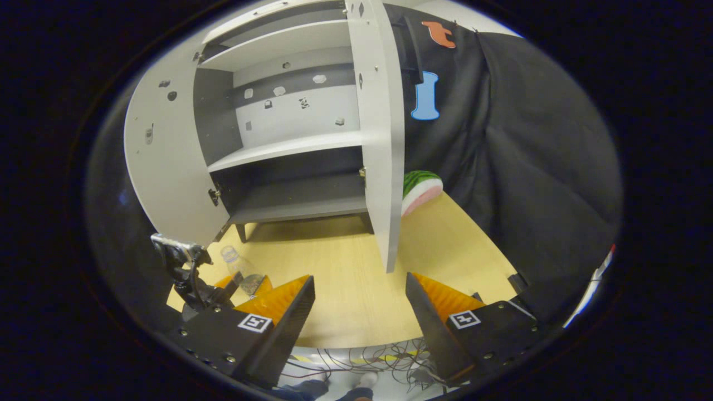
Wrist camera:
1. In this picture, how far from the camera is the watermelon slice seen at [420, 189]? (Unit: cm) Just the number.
60.3
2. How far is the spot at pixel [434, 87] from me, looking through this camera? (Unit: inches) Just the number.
22.7
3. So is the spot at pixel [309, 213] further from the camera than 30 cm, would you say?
yes
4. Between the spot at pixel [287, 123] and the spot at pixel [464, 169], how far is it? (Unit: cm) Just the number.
93.0
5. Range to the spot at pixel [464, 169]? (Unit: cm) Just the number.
85.7
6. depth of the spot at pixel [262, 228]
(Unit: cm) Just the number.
67.5
